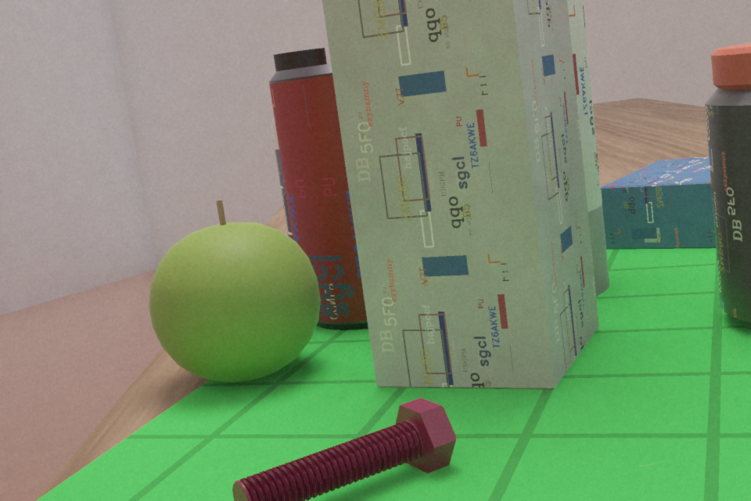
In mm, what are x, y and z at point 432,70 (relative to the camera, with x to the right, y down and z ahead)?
(20, -61, 341)

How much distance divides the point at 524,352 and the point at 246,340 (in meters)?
0.106

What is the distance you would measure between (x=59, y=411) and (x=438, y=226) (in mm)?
2459

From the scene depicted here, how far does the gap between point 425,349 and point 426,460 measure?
7.8 cm

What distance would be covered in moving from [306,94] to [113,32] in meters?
4.191

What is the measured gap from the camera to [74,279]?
4.261 m

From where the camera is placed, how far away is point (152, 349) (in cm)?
313.0

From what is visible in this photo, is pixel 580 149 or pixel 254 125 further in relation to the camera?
pixel 254 125

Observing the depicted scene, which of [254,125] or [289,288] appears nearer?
[289,288]

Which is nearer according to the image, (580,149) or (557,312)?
(557,312)

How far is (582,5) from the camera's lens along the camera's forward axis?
1.500 ft

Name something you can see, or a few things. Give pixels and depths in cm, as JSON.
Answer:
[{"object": "bolt", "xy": [359, 458], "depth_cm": 28.2}]

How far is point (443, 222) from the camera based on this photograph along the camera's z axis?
0.351 meters

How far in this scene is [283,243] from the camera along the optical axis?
1.308 ft

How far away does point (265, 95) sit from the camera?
12.675 feet

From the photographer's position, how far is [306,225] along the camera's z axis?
0.462 metres

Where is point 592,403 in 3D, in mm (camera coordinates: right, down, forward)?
(72, 51, 331)

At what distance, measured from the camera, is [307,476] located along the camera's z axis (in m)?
0.273
